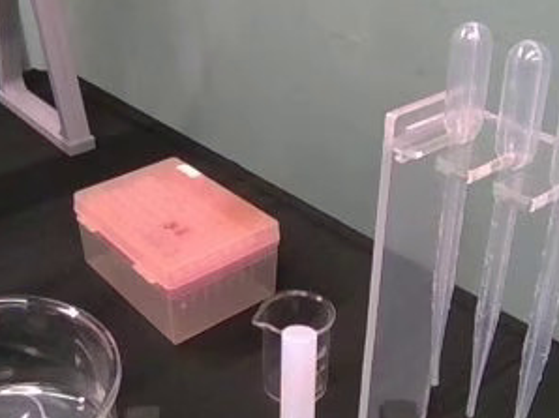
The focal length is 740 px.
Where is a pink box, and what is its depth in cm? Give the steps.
Pixel: (171, 238)
Edges: (124, 295), (224, 190)
Size in the image = √((224 − 124)² + (295 − 190)²) = 145 px
Actual size ≈ 9.2 cm
Depth = focal length × actual size ÷ size in the image = 740 × 9.2 ÷ 145 = 47.0 cm
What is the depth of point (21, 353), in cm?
29.3
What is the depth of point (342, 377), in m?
0.41
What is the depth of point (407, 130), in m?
0.26
